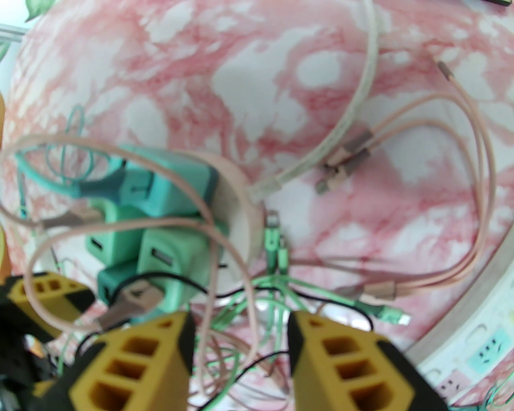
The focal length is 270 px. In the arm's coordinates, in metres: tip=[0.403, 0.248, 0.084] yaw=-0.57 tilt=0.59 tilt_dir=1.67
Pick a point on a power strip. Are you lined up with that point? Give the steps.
Power strip: pixel (439, 350)
Where the gripper would land: (294, 267)
Error right in the picture ≈ 0.105 m
Error up in the picture ≈ -0.049 m
Picture right, in the arm's axes = (cos(yaw), sin(yaw)) = (cos(-0.57), sin(-0.57)) = (0.842, -0.540)
Picture up, in the arm's axes = (-sin(yaw), cos(yaw)) = (0.540, 0.842)
Move = error right × picture right + error up × picture up = 0.105 × (0.842, -0.540) + (-0.049) × (0.540, 0.842) = (0.062, -0.098) m
Target = tip + move = (0.403, 0.248) + (0.062, -0.098) = (0.465, 0.150) m
Distance to move = √(0.062² + (-0.098)²) = 0.116 m
Lined up (within 0.02 m)? 0.116 ≥ 0.02, so no
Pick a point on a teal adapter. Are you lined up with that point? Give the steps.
Teal adapter: pixel (118, 247)
Where the gripper would land: (294, 267)
Error right in the picture ≈ -0.082 m
Error up in the picture ≈ 0.020 m
Picture right, in the arm's axes = (cos(yaw), sin(yaw)) = (cos(-0.57), sin(-0.57)) = (0.842, -0.540)
Picture up, in the arm's axes = (-sin(yaw), cos(yaw)) = (0.540, 0.842)
Move = error right × picture right + error up × picture up = -0.082 × (0.842, -0.540) + 0.020 × (0.540, 0.842) = (-0.058, 0.061) m
Target = tip + move = (0.403, 0.248) + (-0.058, 0.061) = (0.345, 0.309) m
Distance to move = √((-0.058)² + 0.061²) = 0.084 m
Lined up (within 0.02 m)? 0.084 ≥ 0.02, so no
